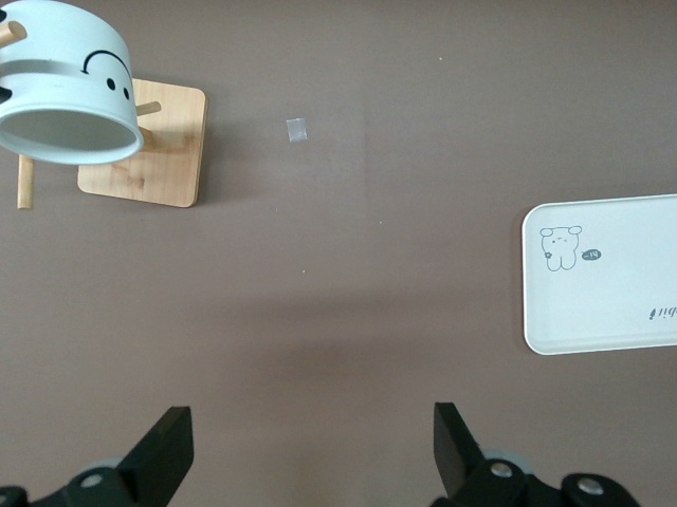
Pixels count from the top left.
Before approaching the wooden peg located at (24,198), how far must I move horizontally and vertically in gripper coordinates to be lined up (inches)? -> Left: 9.7 inches; up: 3.8 inches.
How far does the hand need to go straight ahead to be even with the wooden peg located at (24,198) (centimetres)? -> 17.4 centimetres.
